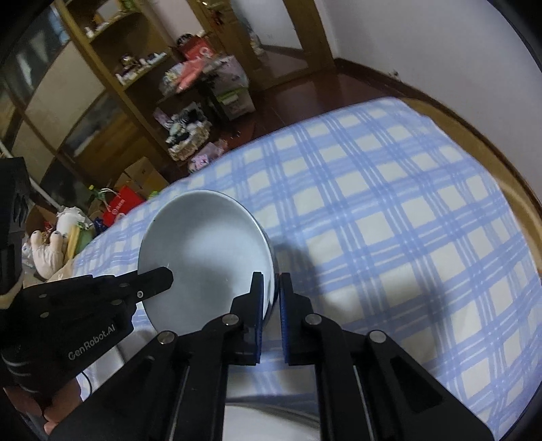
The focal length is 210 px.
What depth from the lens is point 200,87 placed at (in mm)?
1140

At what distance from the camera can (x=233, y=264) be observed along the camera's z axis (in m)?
0.154

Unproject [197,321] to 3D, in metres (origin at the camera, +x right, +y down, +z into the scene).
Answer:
(-0.058, 0.077, 0.147)

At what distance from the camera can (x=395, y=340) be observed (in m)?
0.120

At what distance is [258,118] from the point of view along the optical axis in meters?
1.301

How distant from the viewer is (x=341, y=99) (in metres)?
1.153

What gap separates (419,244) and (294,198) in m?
0.137

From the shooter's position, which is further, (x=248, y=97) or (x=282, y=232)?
(x=248, y=97)

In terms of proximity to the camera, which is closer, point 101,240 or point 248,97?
point 101,240

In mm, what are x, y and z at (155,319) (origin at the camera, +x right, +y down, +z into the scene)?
(-87, 72, 131)

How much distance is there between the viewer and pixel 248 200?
0.254 metres

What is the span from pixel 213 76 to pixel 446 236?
3.882ft

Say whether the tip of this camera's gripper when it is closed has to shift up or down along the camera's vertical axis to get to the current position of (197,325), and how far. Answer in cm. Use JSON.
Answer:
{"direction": "down", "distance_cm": 4.3}

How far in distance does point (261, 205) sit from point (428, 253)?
18.2cm

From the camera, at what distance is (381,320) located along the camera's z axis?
0.132m

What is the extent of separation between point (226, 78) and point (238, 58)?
1.507 feet

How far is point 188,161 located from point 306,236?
3.597 ft

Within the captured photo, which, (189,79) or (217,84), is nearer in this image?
(189,79)

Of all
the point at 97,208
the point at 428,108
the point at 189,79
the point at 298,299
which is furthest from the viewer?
the point at 97,208

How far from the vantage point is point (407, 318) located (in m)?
0.124

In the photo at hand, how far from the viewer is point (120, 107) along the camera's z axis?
86.3cm

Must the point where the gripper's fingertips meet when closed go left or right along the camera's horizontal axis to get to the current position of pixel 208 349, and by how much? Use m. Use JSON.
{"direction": "left", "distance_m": 0.022}

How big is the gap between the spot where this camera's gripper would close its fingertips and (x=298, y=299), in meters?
0.037

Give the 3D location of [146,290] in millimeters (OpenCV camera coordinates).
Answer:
(-87, 46, 124)

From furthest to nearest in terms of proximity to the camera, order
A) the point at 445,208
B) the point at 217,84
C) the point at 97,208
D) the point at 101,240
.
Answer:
the point at 217,84 → the point at 97,208 → the point at 101,240 → the point at 445,208

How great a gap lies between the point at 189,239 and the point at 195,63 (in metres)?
1.011

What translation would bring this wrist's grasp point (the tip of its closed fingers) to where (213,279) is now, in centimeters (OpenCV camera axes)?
(-4.7, 0.7, 3.0)
